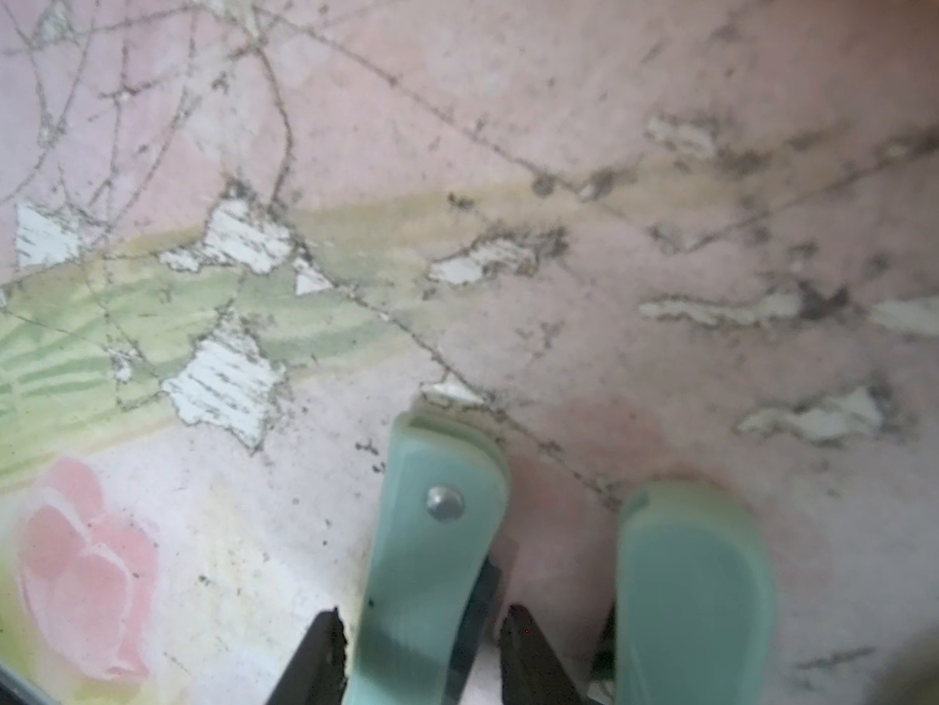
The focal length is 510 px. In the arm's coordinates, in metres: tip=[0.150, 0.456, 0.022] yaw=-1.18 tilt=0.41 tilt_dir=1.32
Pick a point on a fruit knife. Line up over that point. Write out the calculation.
Fruit knife: pixel (427, 531)
Going straight down, the gripper lands at: (418, 639)
Gap right in the image ≈ 0.002 m
Gap up in the image ≈ 0.023 m
Image right, in the arm's axes = (cos(yaw), sin(yaw)) = (cos(-1.18), sin(-1.18)) = (0.381, -0.925)
Image up, in the arm's axes = (-sin(yaw), cos(yaw)) = (0.925, 0.381)
Move = gap right × image right + gap up × image up = 0.002 × (0.381, -0.925) + 0.023 × (0.925, 0.381) = (0.022, 0.007) m
New position = tip + move = (0.150, 0.456) + (0.022, 0.007) = (0.172, 0.463) m
Distance to move = √(0.022² + 0.007²) = 0.023 m
Lined up already (within 0.02 m)? 0.023 ≥ 0.02, so no
